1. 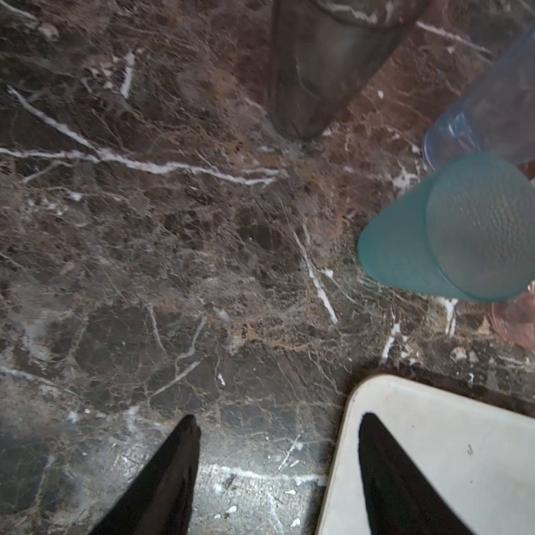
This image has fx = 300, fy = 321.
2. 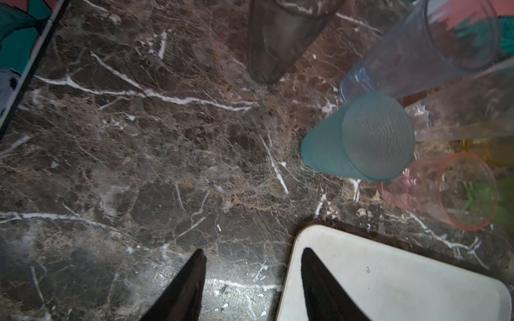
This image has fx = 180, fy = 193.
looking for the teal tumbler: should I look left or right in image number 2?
right
